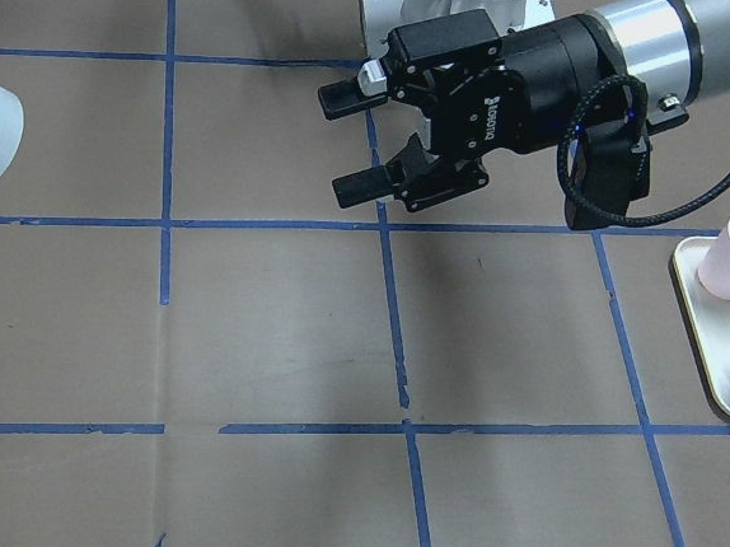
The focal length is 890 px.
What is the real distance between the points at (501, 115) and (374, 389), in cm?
38.4
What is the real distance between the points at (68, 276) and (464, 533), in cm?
47.0
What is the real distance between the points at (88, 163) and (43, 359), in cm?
24.5
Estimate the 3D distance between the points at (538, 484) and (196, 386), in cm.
34.0
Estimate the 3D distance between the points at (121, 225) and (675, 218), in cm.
62.3
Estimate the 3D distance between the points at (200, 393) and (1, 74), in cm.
47.5
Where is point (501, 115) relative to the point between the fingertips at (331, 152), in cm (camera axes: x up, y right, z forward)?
2.2, 10.6, -0.9
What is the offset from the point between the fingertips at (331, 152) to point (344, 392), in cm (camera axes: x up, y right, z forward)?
-18.7, 4.7, 31.2
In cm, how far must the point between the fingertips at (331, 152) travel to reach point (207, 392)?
36.9
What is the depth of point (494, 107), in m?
0.55
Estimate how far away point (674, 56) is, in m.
0.52
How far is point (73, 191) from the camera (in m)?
0.99
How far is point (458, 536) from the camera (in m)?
0.81
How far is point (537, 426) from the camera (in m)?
0.87
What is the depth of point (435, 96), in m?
0.52
